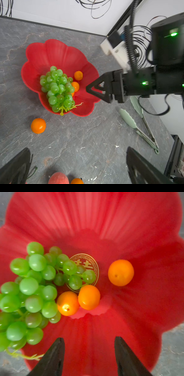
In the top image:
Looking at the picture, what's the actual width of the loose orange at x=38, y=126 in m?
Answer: 0.032
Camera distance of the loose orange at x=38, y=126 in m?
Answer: 0.227
